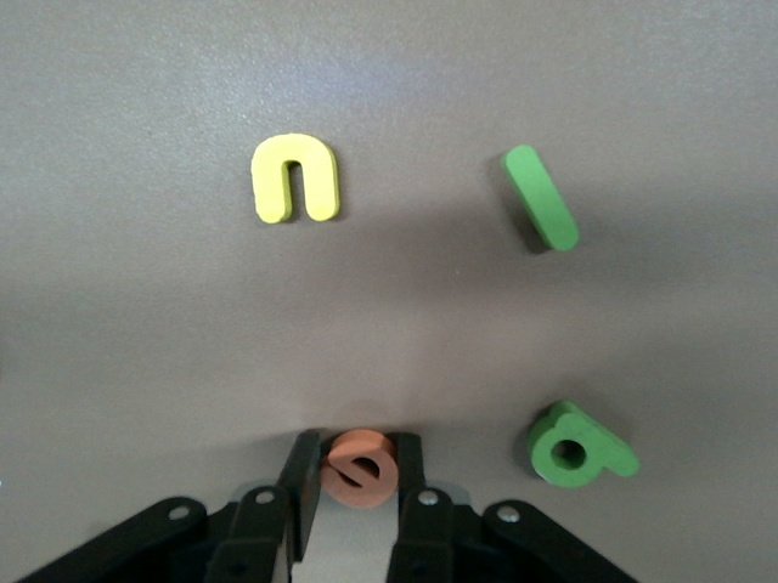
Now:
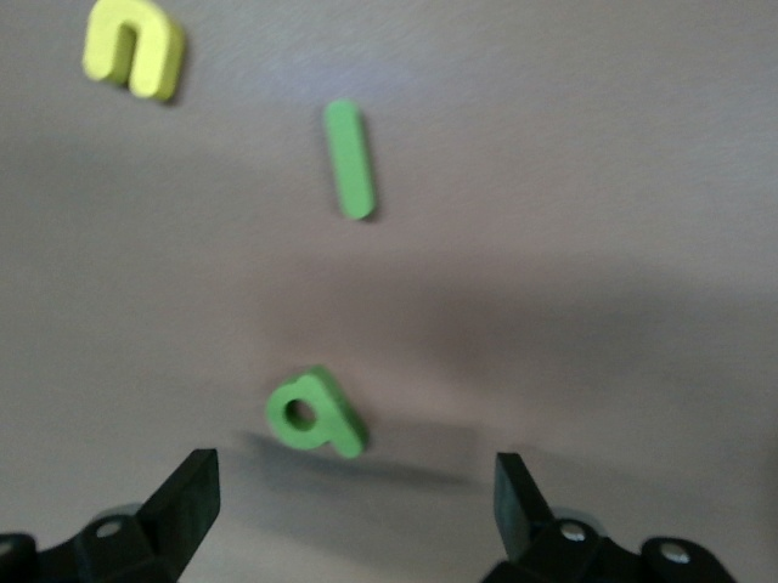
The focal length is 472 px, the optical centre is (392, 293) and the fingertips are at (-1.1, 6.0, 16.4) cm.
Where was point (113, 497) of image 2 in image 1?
out of view
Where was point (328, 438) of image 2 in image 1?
[603, 464]
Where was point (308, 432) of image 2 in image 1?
[582, 468]
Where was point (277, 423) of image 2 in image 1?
[550, 470]
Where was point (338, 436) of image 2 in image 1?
[612, 459]
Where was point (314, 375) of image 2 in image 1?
[569, 412]
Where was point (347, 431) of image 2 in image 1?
[619, 451]
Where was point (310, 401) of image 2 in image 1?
[575, 437]
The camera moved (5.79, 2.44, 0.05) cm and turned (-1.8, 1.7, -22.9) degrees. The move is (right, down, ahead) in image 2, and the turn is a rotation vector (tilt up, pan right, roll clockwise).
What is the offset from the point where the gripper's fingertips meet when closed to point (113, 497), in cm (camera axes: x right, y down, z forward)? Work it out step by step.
Same point in image 1: out of view, so can't triangulate
Estimated depth: about 17.5 cm
Right of the camera: about -10.5 cm
Down from the camera: about 7.7 cm
From the fingertips = (right, down, depth) - fingertips = (-10.5, 7.7, 17.5) - (-1.1, 6.0, 16.4) = (-9.4, 1.7, 1.1) cm
Between the fingers? no
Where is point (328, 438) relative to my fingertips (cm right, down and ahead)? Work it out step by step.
Same point in image 1: (603, 464)
Lens distortion: small
With the camera's turn undone = (603, 464) rotated by (1.8, -1.7, 22.9) degrees = (506, 510)
Parallax in x = 506 - 328 = 178 px
Pixels from centre = 506 - 392 = 114 px
Depth = (focal length * move right - pixels from centre * move ahead) / parallax = (472 * 5.79 - 114 * 0.05) / 178 = (2732.88 - 5.7) / 178 = 2727.18 / 178 = 15.3 cm
Right of the camera = (x - centre x) * depth / focal length = (328 - 392) * 15.3 / 472 = -2.1 cm
Down from the camera = (y - centre y) * depth / focal length = (438 - 293) * 15.3 / 472 = 4.7 cm
From the fingertips = (right, down, depth) - fingertips = (-2.1, 4.7, 15.3) - (-1.1, 6.0, 16.4) = (-1.0, -1.3, -1.1) cm
Between the fingers? maybe
